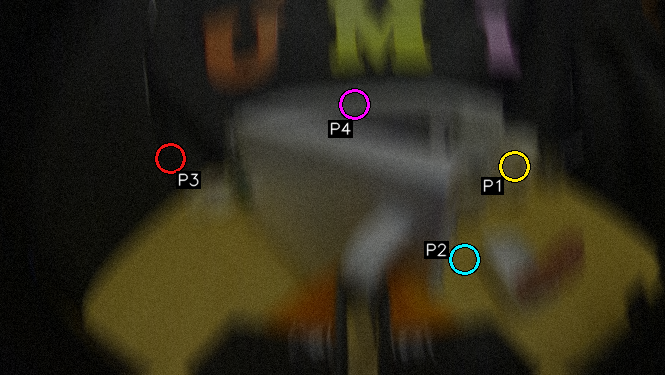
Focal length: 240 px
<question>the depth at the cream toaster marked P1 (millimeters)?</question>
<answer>357 mm</answer>
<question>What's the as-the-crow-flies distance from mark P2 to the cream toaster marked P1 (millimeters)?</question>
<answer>237 mm</answer>
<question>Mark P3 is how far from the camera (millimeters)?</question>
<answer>730 mm</answer>
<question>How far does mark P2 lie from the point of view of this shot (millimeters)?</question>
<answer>297 mm</answer>
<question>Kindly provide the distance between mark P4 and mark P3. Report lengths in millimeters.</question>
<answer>774 mm</answer>
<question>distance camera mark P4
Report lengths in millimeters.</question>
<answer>296 mm</answer>
